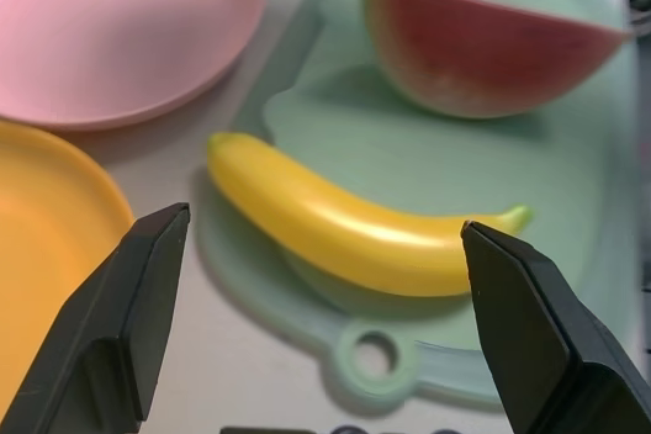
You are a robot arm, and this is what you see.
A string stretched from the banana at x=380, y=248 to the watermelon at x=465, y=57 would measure 11.5 centimetres.
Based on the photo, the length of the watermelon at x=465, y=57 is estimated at 10.8 centimetres.
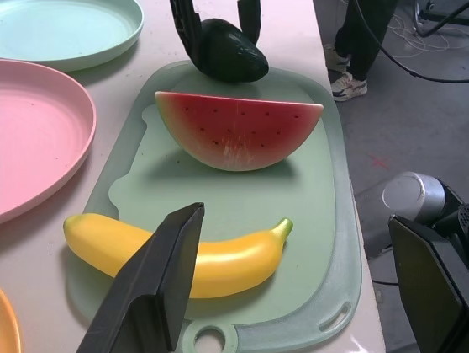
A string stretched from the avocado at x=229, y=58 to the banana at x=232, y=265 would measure 24.1 centimetres.
